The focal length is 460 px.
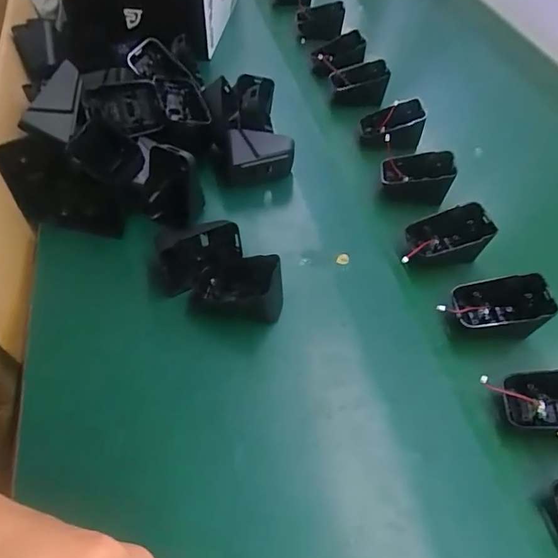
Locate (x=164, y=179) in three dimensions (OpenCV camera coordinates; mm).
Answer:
(-101, -86, 414)

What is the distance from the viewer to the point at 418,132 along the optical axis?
1.722 ft

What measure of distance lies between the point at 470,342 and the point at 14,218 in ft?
1.305

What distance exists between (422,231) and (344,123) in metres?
0.207

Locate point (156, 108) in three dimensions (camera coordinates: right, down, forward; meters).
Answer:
(-0.115, -0.159, 0.450)

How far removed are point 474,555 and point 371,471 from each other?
0.071 metres

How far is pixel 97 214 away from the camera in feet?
1.412

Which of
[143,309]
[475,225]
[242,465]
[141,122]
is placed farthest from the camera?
[141,122]

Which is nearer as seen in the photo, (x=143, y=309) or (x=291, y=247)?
(x=143, y=309)

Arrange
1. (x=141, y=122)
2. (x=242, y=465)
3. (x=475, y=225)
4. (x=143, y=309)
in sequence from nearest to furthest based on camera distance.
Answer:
(x=242, y=465)
(x=143, y=309)
(x=475, y=225)
(x=141, y=122)

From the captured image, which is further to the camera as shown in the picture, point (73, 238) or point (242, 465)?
point (73, 238)

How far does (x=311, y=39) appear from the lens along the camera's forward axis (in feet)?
2.382

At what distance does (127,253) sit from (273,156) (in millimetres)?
164

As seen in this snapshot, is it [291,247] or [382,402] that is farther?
[291,247]

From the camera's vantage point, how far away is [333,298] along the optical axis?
38.1 cm

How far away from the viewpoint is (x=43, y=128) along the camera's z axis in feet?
1.299

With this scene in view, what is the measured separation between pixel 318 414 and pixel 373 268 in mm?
155

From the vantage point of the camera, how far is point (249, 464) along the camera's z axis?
28.4 centimetres

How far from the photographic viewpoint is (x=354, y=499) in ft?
0.885

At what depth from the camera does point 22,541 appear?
0.167 m

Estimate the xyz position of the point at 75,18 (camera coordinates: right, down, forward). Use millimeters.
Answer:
(-247, -313, 592)

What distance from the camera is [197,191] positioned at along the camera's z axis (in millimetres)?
424

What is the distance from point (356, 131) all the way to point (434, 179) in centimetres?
13.3
